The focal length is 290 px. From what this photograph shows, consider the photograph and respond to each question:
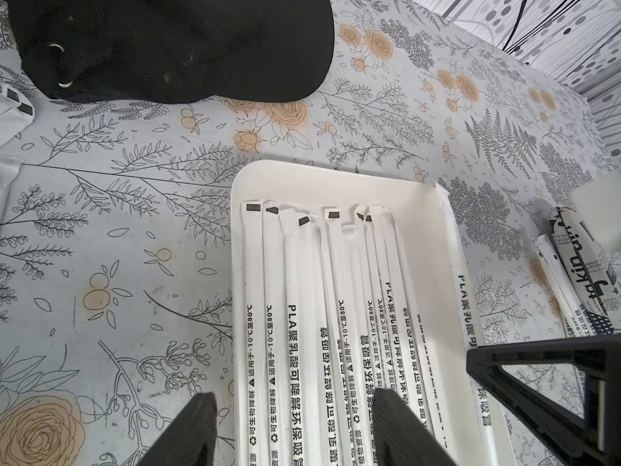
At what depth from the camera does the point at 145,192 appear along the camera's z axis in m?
0.181

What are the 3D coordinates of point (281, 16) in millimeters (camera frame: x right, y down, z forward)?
(-25, -169, 243)

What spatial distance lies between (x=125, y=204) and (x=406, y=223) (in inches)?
8.56

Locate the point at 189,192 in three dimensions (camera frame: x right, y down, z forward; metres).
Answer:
(-0.084, -0.026, 0.194)

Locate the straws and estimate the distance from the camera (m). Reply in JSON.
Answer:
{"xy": [319, 314], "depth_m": 0.202}

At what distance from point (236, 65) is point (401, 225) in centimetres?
18.0

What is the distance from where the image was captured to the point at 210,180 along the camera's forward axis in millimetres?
204

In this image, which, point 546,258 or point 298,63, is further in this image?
point 546,258

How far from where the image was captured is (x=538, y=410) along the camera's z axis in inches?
6.78

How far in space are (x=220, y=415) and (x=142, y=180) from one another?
144mm

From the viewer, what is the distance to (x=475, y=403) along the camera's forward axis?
0.219 metres

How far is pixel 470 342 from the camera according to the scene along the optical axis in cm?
22.3

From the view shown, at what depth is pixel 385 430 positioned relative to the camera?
0.084m

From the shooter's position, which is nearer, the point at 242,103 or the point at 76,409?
the point at 76,409

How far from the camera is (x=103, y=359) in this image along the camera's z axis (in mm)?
146

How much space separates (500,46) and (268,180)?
548mm

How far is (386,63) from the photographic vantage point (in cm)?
34.1

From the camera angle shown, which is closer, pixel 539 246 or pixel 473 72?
pixel 539 246
